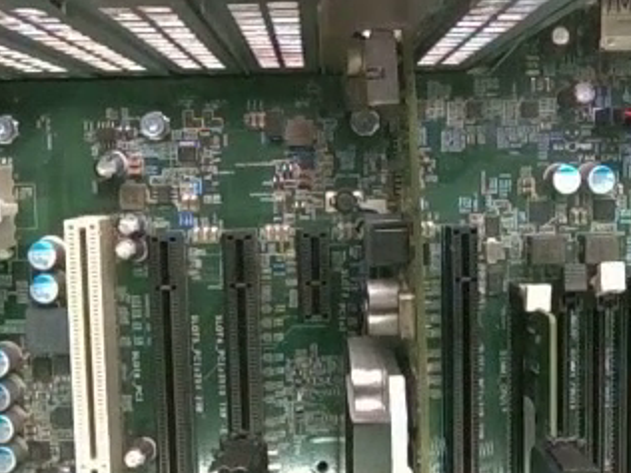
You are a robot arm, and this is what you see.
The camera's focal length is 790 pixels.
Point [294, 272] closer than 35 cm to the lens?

Yes

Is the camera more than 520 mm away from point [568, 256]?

No

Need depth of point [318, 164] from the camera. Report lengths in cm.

Around 22.1 cm

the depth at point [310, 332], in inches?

Around 8.9 in

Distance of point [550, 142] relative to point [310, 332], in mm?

Around 87 mm

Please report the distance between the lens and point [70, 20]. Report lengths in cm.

Around 13.5 cm

